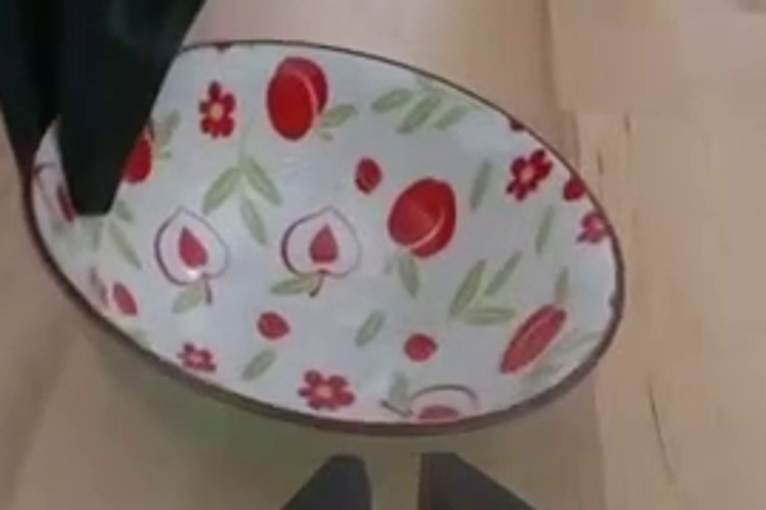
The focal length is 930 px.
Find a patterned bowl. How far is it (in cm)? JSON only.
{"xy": [354, 257], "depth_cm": 22.5}
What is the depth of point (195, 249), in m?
0.224
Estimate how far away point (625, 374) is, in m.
0.230
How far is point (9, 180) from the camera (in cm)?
28.6
